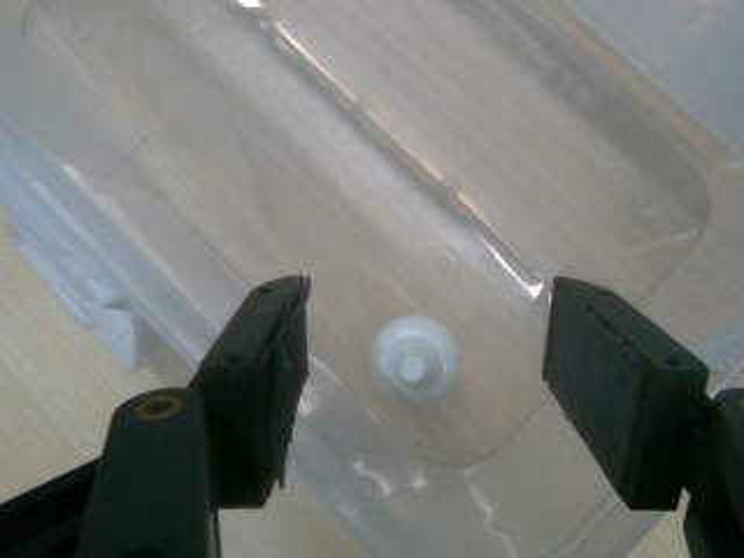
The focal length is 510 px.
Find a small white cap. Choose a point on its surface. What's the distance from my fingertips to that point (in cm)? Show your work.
Where the fingertips would meet: at (420, 308), depth ≈ 11.2 cm
Small white cap: at (412, 352), depth ≈ 22.1 cm
Forward = object depth - fingertip depth = 22.1 - 11.2 = 10.9 cm
Right of the fingertips ≈ 0.5 cm
Down from the fingertips ≈ 2.6 cm
Distance = sqrt(forward^2 + right^2 + down^2) = sqrt(10.9^2 + 0.5^2 + 2.6^2) = 11.2 cm
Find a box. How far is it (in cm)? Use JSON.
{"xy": [440, 152], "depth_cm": 22.7}
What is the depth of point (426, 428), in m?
0.218
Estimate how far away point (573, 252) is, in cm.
22.0
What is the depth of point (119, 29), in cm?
24.1
